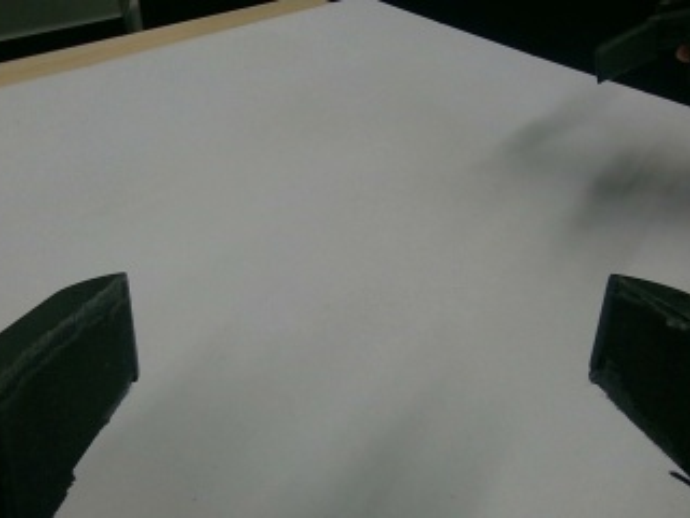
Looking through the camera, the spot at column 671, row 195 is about 37 centimeters away.
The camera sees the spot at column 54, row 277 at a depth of 23 centimeters.
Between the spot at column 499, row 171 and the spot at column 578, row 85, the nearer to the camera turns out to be the spot at column 499, row 171.
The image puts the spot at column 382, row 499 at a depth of 18 centimeters.
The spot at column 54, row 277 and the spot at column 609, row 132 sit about 45 centimeters from each other.
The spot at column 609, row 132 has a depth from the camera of 43 centimeters.
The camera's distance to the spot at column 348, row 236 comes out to 29 centimeters.
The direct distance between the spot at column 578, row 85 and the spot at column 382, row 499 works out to 47 centimeters.
